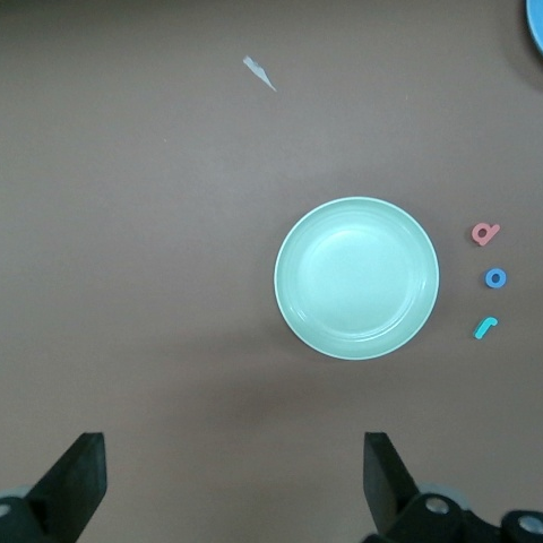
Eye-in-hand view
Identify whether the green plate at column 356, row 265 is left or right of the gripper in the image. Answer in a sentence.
In the photo, the green plate is found to the right of the gripper.
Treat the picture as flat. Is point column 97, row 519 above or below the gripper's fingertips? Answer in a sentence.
In the picture, point column 97, row 519 is below the gripper's fingertips.
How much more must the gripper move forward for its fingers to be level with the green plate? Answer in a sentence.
The fingertips would come level with the green plate after a forward move of 38.6cm.
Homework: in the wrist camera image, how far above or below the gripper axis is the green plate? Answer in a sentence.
According to the wrist camera, the green plate sits relative to the claw's center line at 4.3cm up.
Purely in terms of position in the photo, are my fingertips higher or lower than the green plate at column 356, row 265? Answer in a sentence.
The fingertips are lower in the photo.
